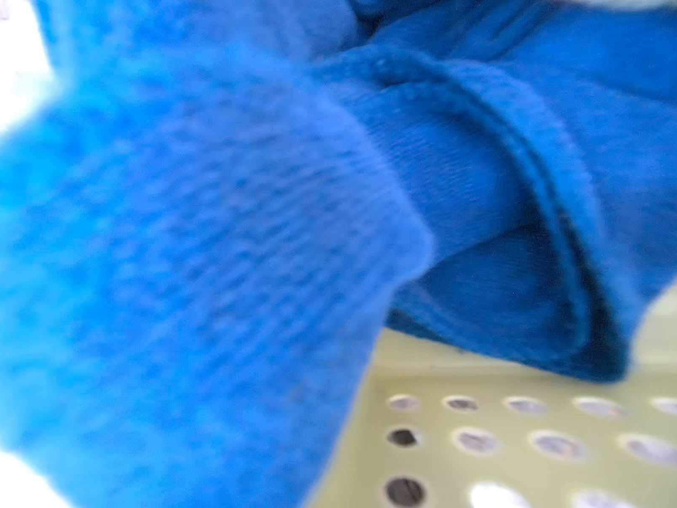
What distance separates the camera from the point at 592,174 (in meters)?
0.08

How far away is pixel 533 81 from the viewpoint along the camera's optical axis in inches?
3.10

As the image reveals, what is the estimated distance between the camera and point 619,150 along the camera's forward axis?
0.08 m

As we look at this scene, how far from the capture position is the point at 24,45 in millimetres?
171

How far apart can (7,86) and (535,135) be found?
305mm

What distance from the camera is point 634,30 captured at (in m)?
0.08

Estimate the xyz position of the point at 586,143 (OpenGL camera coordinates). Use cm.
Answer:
(6.2, 2.6, -7.8)

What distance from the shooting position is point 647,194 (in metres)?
0.08

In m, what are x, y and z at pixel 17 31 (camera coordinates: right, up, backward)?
(-0.221, 0.144, -0.173)

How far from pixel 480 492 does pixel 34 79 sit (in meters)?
0.29

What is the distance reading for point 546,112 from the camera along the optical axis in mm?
72

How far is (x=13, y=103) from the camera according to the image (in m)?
0.17

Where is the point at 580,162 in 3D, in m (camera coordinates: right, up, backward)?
(0.057, 0.020, -0.073)

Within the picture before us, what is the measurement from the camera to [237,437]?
0.07 metres
